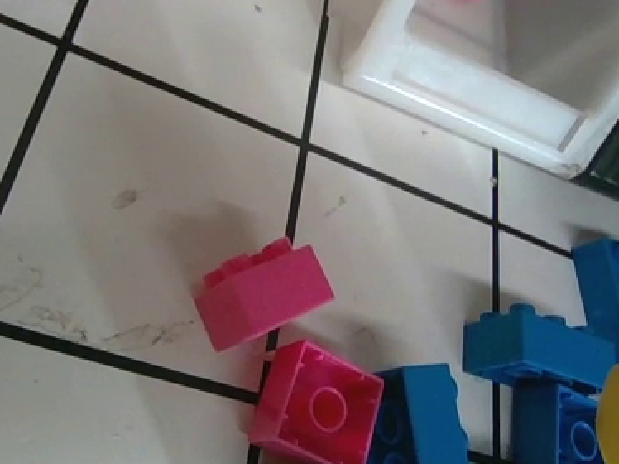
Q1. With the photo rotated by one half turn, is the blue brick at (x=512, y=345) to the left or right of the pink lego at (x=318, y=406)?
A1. left

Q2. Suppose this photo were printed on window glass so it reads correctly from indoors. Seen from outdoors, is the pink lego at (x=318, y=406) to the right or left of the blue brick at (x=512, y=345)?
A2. right

